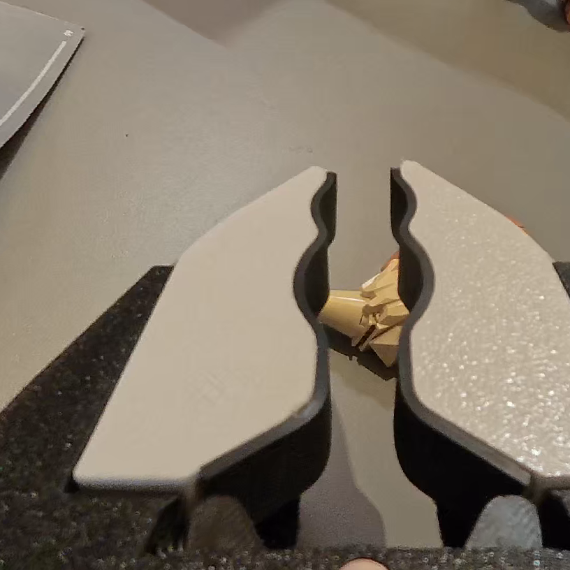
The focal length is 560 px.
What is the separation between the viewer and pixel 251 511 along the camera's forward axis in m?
0.077

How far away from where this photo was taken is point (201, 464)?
7.0 centimetres

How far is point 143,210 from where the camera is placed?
0.204 metres

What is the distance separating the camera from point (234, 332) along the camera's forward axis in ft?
0.282

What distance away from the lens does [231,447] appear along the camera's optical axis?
2.81 inches

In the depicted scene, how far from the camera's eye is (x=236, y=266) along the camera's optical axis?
0.320 ft

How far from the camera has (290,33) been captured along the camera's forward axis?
0.290 m

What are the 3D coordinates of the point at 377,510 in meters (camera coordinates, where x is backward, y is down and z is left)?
(-0.169, 0.063, -0.028)

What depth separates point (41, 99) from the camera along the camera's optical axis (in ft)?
0.683

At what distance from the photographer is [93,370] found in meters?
0.083
